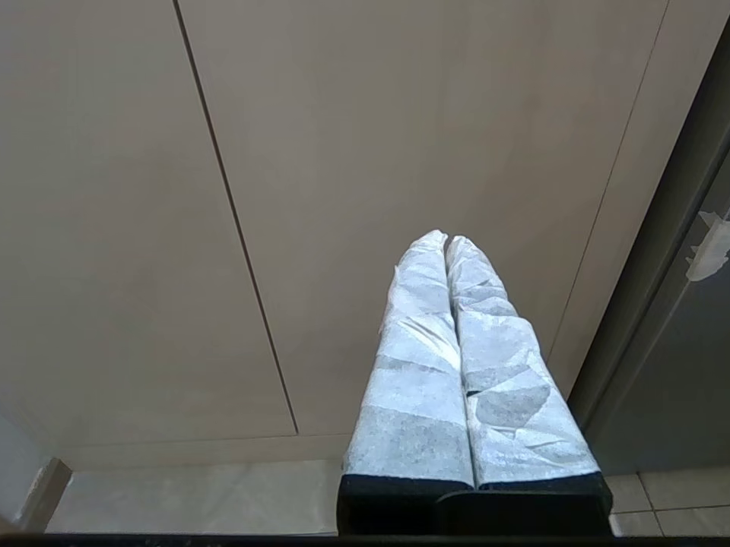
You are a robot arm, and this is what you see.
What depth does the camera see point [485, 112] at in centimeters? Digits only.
52.0
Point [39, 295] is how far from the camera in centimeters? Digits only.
68.9
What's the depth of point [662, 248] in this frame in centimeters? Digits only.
61.9
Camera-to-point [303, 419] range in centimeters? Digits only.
94.0
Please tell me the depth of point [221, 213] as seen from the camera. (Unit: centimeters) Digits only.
60.2
